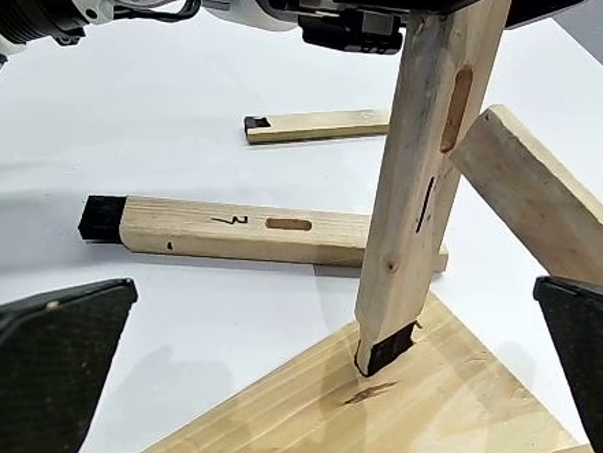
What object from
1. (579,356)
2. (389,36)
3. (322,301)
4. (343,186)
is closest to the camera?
(579,356)

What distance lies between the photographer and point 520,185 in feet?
0.451

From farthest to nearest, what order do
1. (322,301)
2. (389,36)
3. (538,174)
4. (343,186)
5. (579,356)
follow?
(343,186), (322,301), (389,36), (538,174), (579,356)

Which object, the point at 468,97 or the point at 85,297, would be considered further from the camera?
the point at 468,97

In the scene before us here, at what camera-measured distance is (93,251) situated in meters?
0.294

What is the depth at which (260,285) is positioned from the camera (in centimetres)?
28.1

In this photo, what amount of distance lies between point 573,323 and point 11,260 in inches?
12.60

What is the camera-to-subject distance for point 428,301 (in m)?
0.252

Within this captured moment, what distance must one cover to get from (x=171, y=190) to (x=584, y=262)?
0.945 feet

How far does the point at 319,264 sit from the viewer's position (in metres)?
0.296

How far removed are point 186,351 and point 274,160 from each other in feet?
0.616

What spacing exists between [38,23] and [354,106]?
0.282 meters

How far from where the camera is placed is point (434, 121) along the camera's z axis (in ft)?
0.507

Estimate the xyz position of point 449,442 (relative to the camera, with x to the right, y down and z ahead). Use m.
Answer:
(0.073, 0.107, 0.193)

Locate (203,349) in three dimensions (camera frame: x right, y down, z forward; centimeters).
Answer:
(-5.9, 7.4, 24.7)

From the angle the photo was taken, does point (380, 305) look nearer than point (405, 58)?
No

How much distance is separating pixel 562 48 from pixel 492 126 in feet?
1.827

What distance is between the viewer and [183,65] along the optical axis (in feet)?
1.537

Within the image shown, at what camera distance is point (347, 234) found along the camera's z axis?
290mm

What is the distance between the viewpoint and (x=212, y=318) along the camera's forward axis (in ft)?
0.861

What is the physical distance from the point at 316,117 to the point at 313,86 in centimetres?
7.2

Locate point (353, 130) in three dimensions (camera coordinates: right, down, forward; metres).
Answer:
(0.049, -0.089, 0.397)

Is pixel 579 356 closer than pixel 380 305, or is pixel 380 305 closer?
pixel 579 356
